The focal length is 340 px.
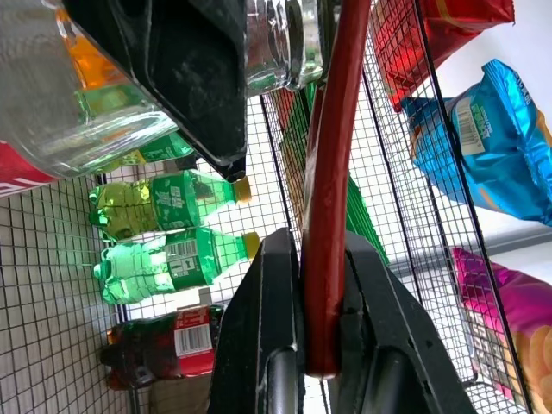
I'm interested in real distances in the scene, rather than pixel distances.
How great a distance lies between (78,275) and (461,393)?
308 millimetres

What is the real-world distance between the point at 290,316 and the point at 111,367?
30.8 cm

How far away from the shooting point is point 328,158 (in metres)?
0.064

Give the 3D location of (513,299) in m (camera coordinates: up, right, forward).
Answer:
(-0.082, 0.210, 0.292)

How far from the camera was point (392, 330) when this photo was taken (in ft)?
0.198

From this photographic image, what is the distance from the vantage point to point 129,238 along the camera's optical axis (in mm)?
335

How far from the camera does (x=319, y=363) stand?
0.205 ft

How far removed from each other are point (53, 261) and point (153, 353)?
116 millimetres

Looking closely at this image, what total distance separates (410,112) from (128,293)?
1.131 feet

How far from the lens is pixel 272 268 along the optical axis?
0.239 feet

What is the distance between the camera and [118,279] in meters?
0.318

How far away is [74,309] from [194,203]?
136mm

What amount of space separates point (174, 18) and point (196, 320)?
293 millimetres

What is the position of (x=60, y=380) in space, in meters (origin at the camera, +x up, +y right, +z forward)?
(-0.125, -0.151, 0.239)

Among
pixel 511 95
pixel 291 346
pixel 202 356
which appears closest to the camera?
pixel 291 346

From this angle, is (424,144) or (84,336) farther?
(424,144)

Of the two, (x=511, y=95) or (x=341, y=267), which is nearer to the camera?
(x=341, y=267)

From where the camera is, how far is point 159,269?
0.320 meters

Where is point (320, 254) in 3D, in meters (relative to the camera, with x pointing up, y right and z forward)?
(-0.009, 0.009, 0.064)

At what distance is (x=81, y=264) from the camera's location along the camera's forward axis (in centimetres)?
29.8

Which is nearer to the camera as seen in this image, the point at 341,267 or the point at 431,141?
the point at 341,267

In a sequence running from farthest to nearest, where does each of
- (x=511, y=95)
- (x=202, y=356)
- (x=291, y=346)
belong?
(x=202, y=356), (x=511, y=95), (x=291, y=346)

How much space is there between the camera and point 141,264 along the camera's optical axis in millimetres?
321
